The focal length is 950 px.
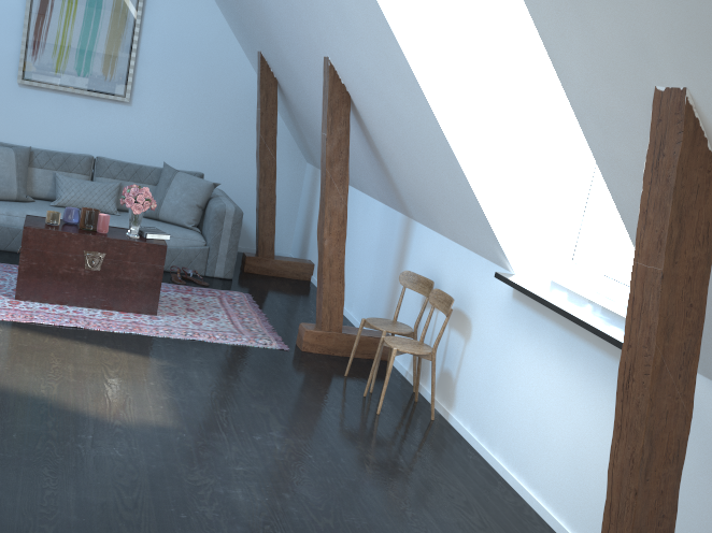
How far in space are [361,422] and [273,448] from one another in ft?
2.40

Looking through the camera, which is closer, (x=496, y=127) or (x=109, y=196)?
(x=496, y=127)

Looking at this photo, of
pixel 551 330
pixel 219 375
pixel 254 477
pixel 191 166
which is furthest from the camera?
pixel 191 166

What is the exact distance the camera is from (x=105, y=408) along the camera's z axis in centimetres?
456

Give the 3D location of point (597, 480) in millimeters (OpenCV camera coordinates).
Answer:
(1000, 890, 3971)

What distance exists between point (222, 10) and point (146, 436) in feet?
17.0

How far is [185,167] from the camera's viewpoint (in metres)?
8.83

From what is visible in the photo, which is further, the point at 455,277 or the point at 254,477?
the point at 455,277

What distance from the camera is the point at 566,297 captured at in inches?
178

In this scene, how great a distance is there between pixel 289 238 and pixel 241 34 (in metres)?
2.01

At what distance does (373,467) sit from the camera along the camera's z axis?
4.50m

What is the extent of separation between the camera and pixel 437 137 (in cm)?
474

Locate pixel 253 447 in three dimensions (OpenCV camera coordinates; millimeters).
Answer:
(-484, 854, 4452)

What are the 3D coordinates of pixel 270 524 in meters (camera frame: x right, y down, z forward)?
(-0.34, 1.02, 3.71)

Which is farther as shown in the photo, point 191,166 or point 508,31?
point 191,166

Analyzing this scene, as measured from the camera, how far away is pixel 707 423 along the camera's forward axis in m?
3.40

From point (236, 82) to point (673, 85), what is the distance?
21.8 feet

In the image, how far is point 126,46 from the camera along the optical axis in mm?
8411

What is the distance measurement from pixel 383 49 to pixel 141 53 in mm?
4376

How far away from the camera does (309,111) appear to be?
7487mm

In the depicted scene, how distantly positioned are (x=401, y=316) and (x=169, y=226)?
2.49 metres

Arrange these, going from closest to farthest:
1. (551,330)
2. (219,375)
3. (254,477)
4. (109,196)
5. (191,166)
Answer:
(254,477) < (551,330) < (219,375) < (109,196) < (191,166)

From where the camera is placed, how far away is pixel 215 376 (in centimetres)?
536
